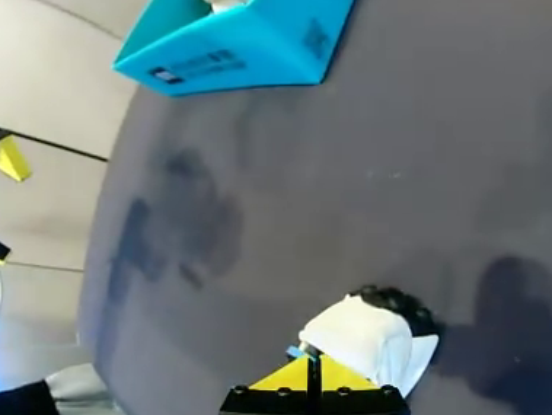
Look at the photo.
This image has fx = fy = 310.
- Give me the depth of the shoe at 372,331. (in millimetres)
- 155 millimetres
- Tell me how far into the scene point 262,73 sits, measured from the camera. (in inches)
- 14.2 inches
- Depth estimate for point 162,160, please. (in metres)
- 0.517 metres
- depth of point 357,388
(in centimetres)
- 8.1 centimetres
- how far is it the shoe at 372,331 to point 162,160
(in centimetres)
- 47.0 centimetres
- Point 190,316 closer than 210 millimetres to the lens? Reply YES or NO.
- NO
